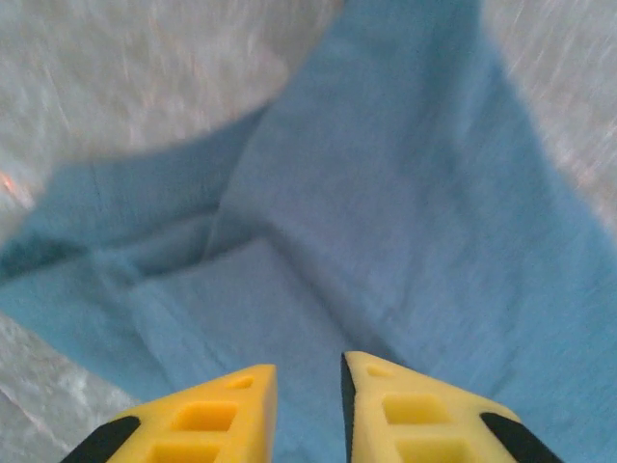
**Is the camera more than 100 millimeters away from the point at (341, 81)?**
Yes.

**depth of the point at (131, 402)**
167 millimeters.

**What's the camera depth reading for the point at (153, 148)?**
157 millimeters.

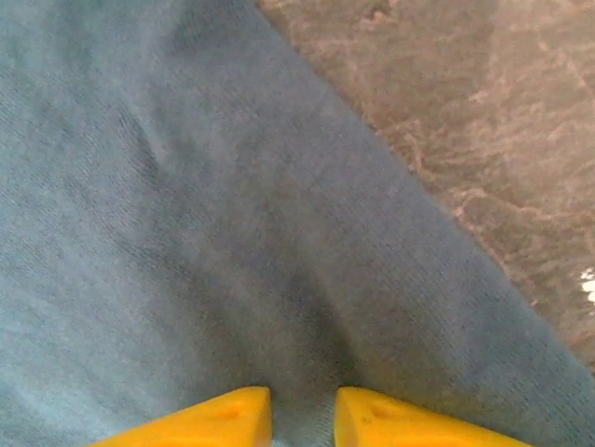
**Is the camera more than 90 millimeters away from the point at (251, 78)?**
No.

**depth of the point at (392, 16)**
66 millimeters.

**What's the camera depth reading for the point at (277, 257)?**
81 millimeters.

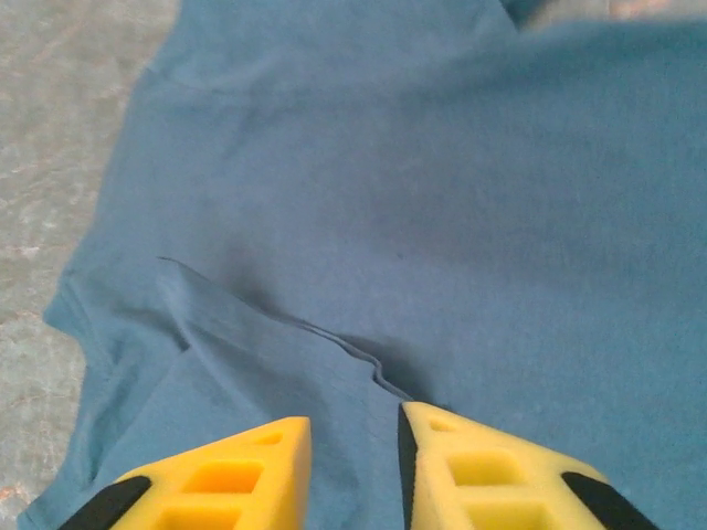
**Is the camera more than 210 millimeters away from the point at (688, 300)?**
No.

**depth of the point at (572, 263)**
165 millimeters.

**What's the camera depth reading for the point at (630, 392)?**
155 millimeters.

